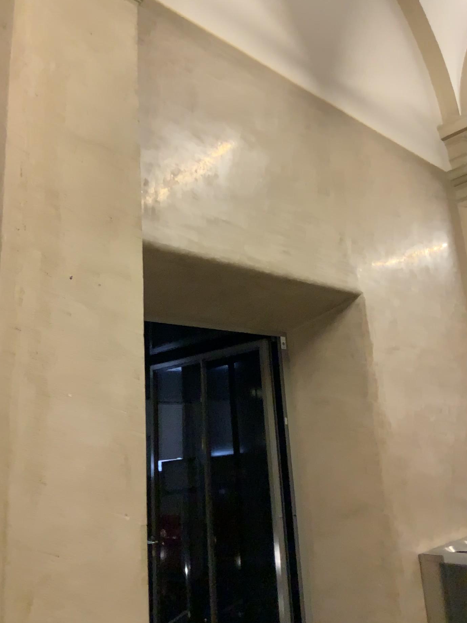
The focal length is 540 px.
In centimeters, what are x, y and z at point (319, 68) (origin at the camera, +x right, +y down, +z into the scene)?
(67, -189, 414)

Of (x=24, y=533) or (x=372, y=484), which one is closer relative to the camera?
(x=24, y=533)

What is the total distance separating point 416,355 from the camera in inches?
163

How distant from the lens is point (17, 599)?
173 centimetres

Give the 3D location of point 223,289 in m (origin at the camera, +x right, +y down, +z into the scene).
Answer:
(-0.06, -0.13, 3.20)

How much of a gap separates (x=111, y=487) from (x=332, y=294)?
213 cm

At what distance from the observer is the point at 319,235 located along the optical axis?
363cm

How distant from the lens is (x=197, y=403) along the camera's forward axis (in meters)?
4.41

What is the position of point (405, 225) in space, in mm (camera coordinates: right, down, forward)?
(1447, -720, 4510)

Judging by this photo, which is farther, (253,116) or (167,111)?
(253,116)

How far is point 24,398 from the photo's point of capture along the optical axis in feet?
6.17

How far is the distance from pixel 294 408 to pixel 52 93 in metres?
2.61

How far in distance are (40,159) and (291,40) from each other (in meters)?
2.59

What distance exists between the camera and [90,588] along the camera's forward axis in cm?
188

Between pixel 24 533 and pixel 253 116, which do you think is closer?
pixel 24 533

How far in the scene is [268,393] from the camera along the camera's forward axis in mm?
3981

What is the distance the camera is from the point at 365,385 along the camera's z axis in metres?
3.67

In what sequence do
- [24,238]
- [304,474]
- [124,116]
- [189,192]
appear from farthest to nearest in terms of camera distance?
[304,474]
[189,192]
[124,116]
[24,238]

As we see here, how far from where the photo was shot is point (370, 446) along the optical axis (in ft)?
11.8

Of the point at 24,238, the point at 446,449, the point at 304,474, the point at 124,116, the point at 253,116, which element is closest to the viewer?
the point at 24,238

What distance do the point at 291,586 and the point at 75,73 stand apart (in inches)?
131

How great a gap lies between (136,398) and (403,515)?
2260mm

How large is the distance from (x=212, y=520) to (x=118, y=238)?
268 centimetres
